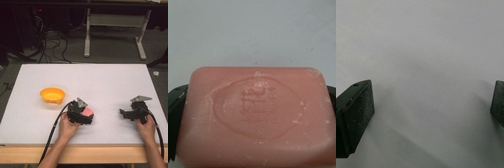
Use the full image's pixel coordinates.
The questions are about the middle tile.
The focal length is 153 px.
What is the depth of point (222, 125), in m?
0.07
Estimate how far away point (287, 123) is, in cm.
6.7
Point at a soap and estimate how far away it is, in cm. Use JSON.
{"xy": [260, 116], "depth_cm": 6.9}
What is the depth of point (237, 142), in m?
0.06
